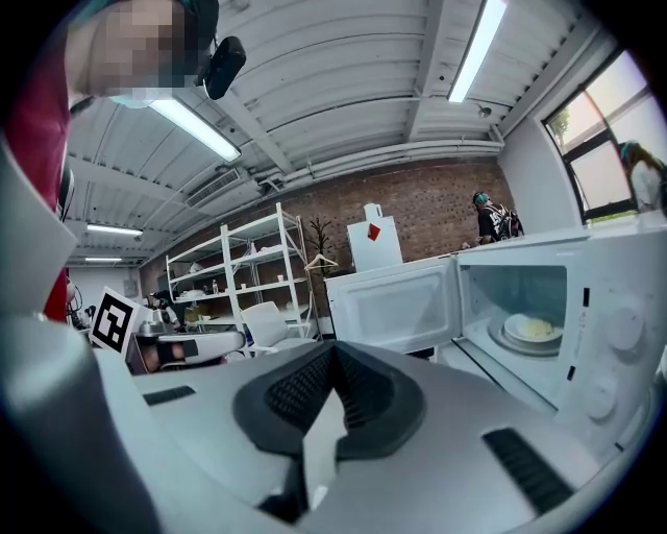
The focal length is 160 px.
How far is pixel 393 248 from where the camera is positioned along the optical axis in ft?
5.080

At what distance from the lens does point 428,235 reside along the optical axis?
1999 millimetres

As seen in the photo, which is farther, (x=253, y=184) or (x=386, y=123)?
(x=253, y=184)

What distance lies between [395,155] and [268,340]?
2.697 metres

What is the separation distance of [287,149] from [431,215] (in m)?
2.259

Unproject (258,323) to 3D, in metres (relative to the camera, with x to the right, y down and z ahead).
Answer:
(-0.668, 0.545, 1.296)

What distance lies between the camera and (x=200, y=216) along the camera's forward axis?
2698mm

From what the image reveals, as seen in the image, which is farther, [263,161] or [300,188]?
[300,188]

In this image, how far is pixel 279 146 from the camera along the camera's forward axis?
1768 mm

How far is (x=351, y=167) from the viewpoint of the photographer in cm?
198.9

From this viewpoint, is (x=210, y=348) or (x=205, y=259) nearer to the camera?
(x=210, y=348)

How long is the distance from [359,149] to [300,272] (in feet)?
7.000

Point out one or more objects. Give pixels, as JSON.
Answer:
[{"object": "white plate", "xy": [513, 331]}]

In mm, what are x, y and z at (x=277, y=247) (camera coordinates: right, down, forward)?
(-645, -192, 1782)

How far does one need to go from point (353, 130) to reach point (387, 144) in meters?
0.672

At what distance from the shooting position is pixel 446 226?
76.37 inches

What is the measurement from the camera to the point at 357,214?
220.4cm

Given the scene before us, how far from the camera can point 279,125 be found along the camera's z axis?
1422mm
